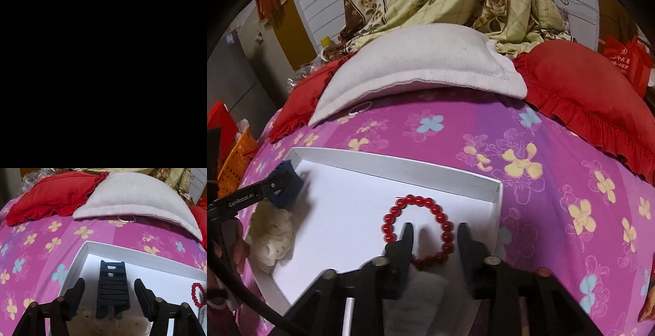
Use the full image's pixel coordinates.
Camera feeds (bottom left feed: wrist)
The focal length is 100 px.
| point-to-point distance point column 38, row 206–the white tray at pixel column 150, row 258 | 33.3 cm |
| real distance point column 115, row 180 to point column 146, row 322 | 32.4 cm |
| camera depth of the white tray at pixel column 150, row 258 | 15.0 cm |
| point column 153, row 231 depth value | 23.3 cm |
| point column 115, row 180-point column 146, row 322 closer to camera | Point column 146, row 322 |
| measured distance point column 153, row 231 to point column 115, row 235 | 11.0 cm |
